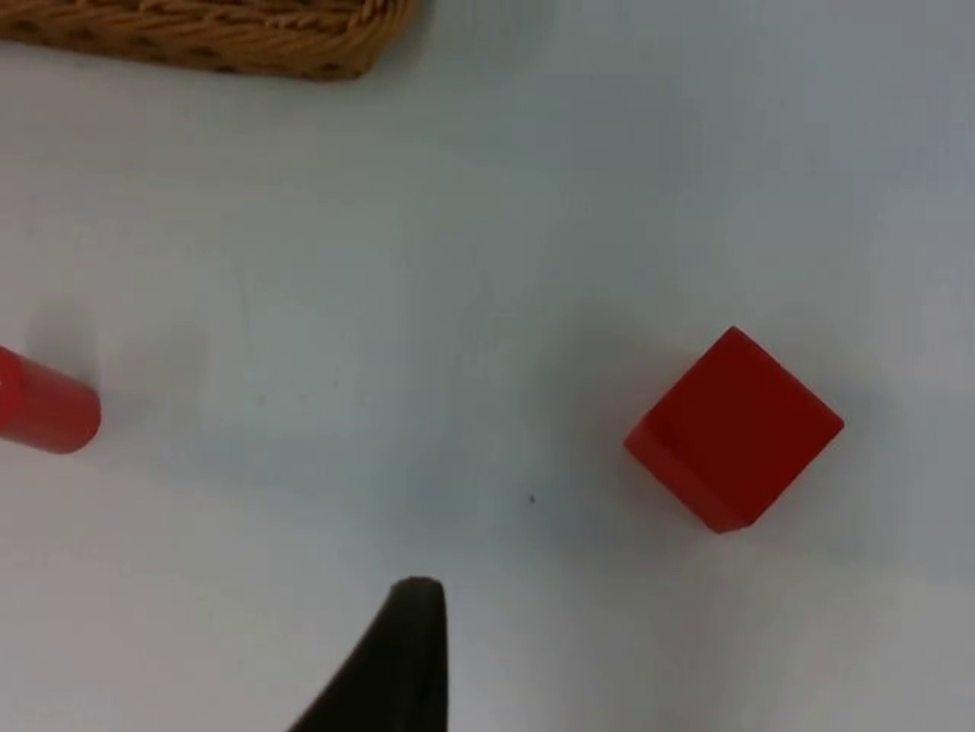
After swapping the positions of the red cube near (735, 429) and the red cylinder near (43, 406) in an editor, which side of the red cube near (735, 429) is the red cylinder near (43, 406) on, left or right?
Right
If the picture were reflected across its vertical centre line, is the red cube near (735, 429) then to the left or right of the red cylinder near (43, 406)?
Left
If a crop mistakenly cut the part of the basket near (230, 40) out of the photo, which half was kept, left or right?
Right
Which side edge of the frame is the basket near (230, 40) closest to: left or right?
Left
